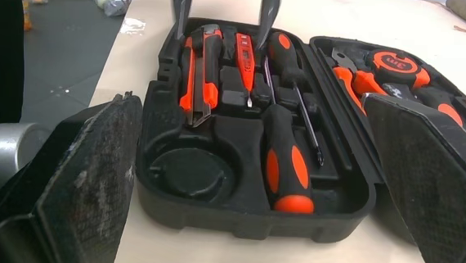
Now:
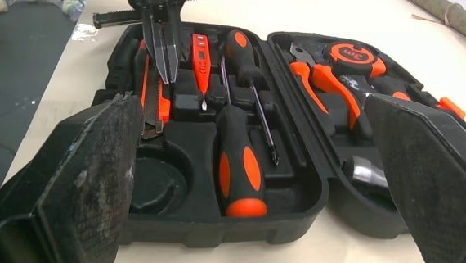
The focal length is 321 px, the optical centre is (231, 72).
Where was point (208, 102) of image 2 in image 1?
[253, 100]
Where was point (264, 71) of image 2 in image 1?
[307, 74]
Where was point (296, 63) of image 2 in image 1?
[338, 68]
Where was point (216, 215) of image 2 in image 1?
[265, 208]
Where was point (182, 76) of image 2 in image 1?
[228, 73]
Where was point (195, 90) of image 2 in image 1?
[241, 87]
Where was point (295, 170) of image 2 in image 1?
[340, 173]
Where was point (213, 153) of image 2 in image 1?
[261, 149]
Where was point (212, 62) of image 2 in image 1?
[256, 62]
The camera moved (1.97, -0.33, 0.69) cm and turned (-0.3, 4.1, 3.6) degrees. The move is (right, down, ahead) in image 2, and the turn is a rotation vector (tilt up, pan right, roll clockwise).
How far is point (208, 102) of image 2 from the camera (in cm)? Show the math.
In image 1: (253, 100)
Lens distortion: small
Without the rotation = (253, 100) rotated by (0.3, -4.1, -3.6) degrees = (232, 98)
Shift in x = 232 − 208 = 24 px
Pixels from centre = 232 − 231 = 1 px
Depth = (focal length × move right − pixels from centre × move ahead) / shift = (321 × 1.97 − 1 × 0.69) / 24 = (632.37 − 0.69) / 24 = 631.68 / 24 = 26.3 cm
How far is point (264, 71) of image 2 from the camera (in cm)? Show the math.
In image 1: (307, 74)
Lens distortion: small
Without the rotation = (307, 74) rotated by (0.3, -4.1, -3.6) degrees = (283, 68)
Shift in x = 283 − 264 = 19 px
Pixels from centre = 283 − 231 = 52 px
Depth = (focal length × move right − pixels from centre × move ahead) / shift = (321 × 1.97 − 52 × 0.69) / 19 = (632.37 − 35.88) / 19 = 596.49 / 19 = 31.4 cm
